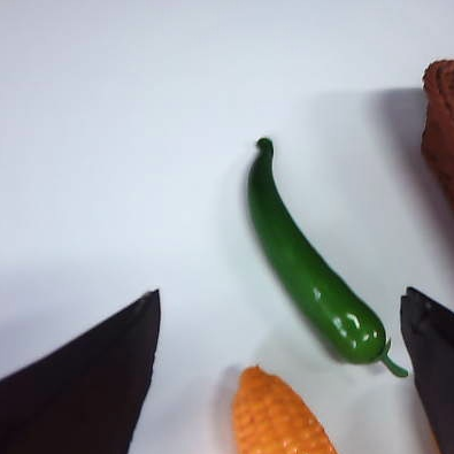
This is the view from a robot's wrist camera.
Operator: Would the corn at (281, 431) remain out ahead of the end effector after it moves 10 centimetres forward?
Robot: No
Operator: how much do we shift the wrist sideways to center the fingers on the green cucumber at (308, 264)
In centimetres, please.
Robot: Right 1.5 centimetres
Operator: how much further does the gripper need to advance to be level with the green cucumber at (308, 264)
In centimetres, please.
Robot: About 14.8 centimetres
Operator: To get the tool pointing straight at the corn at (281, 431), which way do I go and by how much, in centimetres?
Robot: Left 0.0 centimetres and down 10.1 centimetres
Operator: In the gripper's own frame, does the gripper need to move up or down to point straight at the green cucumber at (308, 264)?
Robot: Down
